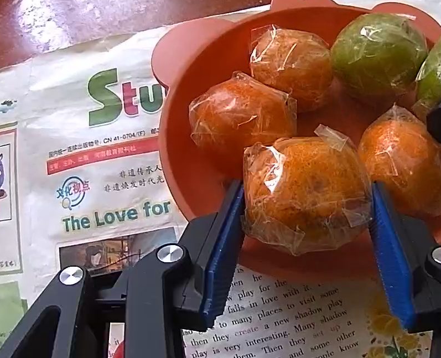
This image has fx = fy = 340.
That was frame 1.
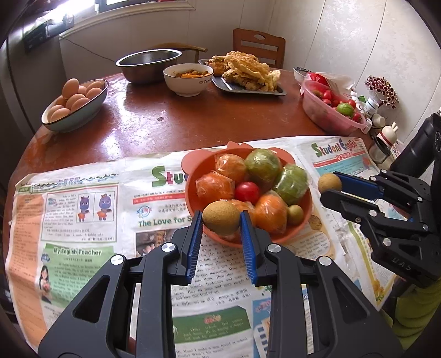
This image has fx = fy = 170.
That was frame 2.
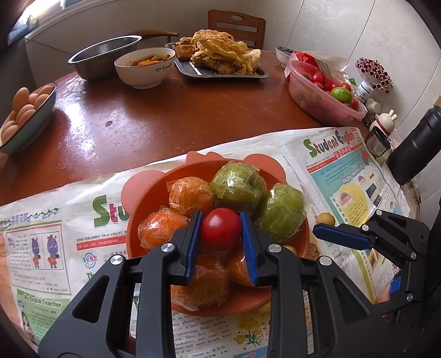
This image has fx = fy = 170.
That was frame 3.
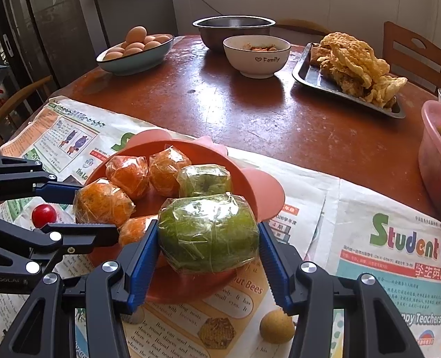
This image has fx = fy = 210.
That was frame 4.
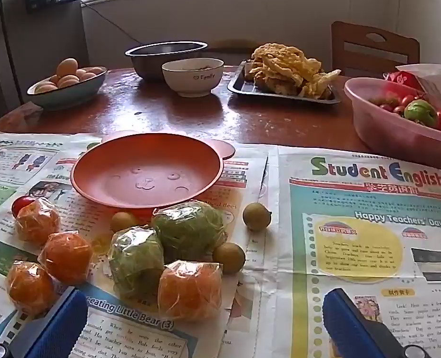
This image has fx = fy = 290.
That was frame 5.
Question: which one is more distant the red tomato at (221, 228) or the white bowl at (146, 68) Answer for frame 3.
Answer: The white bowl is further.

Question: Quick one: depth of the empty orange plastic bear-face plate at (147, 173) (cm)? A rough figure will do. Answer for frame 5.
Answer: Around 31 cm.

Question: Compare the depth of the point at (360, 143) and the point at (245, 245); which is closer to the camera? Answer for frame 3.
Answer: Closer: the point at (245, 245)

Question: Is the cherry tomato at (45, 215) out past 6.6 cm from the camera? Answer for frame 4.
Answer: Yes

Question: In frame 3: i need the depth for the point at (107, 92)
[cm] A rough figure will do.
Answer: I'd estimate 24 cm.

